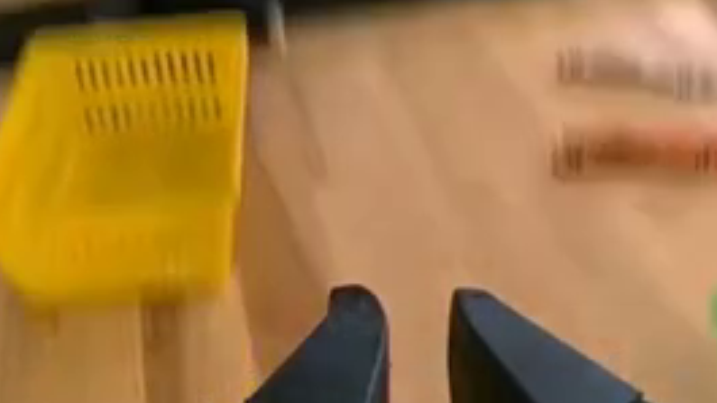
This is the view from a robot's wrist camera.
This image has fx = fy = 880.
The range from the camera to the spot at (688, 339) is 35 cm.
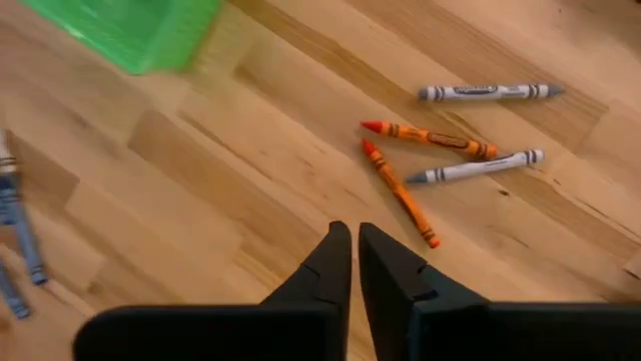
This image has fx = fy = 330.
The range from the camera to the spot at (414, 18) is 22 cm.
